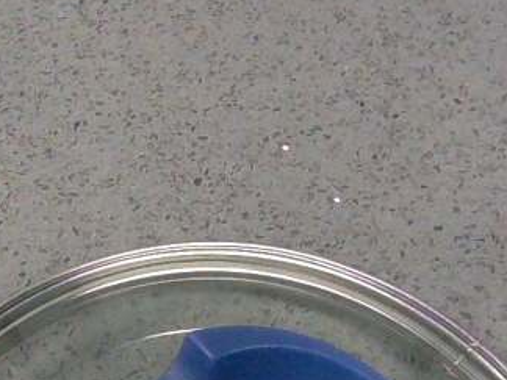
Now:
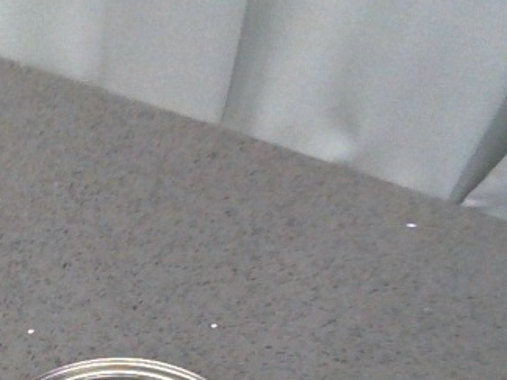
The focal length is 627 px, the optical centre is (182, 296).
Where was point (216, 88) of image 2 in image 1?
out of view
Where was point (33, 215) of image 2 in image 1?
[23, 52]
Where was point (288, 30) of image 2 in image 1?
out of view
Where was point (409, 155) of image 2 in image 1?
out of view
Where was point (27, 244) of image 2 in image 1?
[14, 98]
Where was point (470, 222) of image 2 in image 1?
out of view
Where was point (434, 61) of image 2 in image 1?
out of view
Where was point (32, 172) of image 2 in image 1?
out of view
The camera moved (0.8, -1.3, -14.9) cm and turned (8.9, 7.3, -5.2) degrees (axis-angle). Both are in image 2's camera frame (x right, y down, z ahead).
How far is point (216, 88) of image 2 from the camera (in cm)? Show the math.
In image 1: out of view, so can't triangulate
Depth by eye: about 46.6 cm
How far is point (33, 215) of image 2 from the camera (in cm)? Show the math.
In image 1: (23, 52)
Lens distortion: small
Without the rotation = (23, 52) rotated by (-8.9, -7.3, 5.2) degrees = (-37, 135)
Parallax in y = 135 - 215 = -80 px
Pixels from centre = 135 - 296 = -161 px
Depth = (focal length * move down - pixels from centre * move ahead) / parallax = (627 * (-1.3) - (-161) * (-14.9)) / (-80) = (-815.1 - 2398.9) / (-80) = -3214 / (-80) = 40.2 cm
